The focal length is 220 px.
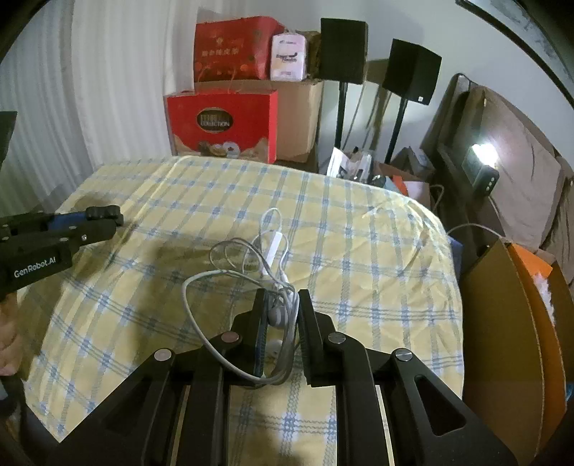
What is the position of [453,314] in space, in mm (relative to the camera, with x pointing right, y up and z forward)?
(166, -74, 155)

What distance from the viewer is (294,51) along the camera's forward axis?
0.467m

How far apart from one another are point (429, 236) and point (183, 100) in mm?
660

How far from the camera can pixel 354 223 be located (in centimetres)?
23.7

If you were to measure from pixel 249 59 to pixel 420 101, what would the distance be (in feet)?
1.938

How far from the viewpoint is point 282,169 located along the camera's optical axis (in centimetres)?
30.4

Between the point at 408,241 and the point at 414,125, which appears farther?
the point at 414,125

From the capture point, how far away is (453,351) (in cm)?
13.0

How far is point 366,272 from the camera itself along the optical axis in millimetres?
193

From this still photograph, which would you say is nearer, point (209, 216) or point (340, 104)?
point (209, 216)

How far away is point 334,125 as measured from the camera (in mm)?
848

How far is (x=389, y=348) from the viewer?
0.465ft

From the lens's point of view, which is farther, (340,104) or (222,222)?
(340,104)

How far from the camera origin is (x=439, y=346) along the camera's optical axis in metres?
0.137

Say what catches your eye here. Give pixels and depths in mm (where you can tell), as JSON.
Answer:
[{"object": "checked tablecloth", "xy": [377, 251], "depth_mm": 211}, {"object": "brown box", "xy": [502, 322]}, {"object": "small grey earbud", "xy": [277, 315], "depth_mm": 111}, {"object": "tangled white earphone cable", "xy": [250, 265]}]

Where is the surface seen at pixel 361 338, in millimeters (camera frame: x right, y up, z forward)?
(62, -77, 149)

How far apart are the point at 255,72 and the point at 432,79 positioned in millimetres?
602

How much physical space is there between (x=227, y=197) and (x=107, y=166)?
30.9cm
